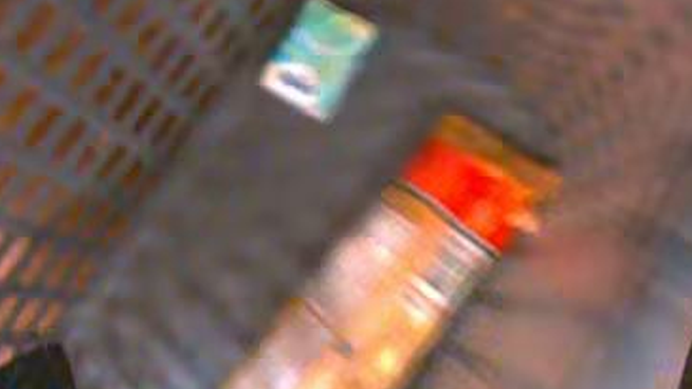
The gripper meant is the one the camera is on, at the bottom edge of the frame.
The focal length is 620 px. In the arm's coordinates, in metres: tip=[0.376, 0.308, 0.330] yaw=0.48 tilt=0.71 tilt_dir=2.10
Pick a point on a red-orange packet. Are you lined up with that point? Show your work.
Red-orange packet: pixel (382, 308)
Going straight down, the gripper lands at: (398, 329)
Error right in the picture ≈ -0.011 m
Error up in the picture ≈ 0.012 m
Picture right, in the arm's axes = (cos(yaw), sin(yaw)) = (cos(0.48), sin(0.48)) = (0.887, 0.462)
Picture up, in the arm's axes = (-sin(yaw), cos(yaw)) = (-0.462, 0.887)
Move = error right × picture right + error up × picture up = -0.011 × (0.887, 0.462) + 0.012 × (-0.462, 0.887) = (-0.015, 0.006) m
Target = tip + move = (0.376, 0.308) + (-0.015, 0.006) = (0.361, 0.314) m
Length of the move = √((-0.015)² + 0.006²) = 0.016 m
Lined up (within 0.02 m)? 0.016 < 0.02, so yes
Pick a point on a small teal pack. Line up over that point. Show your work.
Small teal pack: pixel (321, 59)
Going straight down, the gripper lands at: (398, 329)
Error right in the picture ≈ -0.054 m
Error up in the picture ≈ 0.178 m
Picture right, in the arm's axes = (cos(yaw), sin(yaw)) = (cos(0.48), sin(0.48)) = (0.887, 0.462)
Picture up, in the arm's axes = (-sin(yaw), cos(yaw)) = (-0.462, 0.887)
Move = error right × picture right + error up × picture up = -0.054 × (0.887, 0.462) + 0.178 × (-0.462, 0.887) = (-0.130, 0.133) m
Target = tip + move = (0.376, 0.308) + (-0.130, 0.133) = (0.246, 0.441) m
Length of the move = √((-0.130)² + 0.133²) = 0.186 m
Lined up already (within 0.02 m)? 0.186 ≥ 0.02, so no
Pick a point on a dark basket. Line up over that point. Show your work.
Dark basket: pixel (2, 154)
Going straight down, the gripper lands at: (398, 329)
Error right in the picture ≈ -0.189 m
Error up in the picture ≈ 0.080 m
Picture right, in the arm's axes = (cos(yaw), sin(yaw)) = (cos(0.48), sin(0.48)) = (0.887, 0.462)
Picture up, in the arm's axes = (-sin(yaw), cos(yaw)) = (-0.462, 0.887)
Move = error right × picture right + error up × picture up = -0.189 × (0.887, 0.462) + 0.080 × (-0.462, 0.887) = (-0.205, -0.016) m
Target = tip + move = (0.376, 0.308) + (-0.205, -0.016) = (0.171, 0.292) m
Length of the move = √((-0.205)² + (-0.016)²) = 0.206 m
Lined up already (within 0.02 m)? 0.206 ≥ 0.02, so no
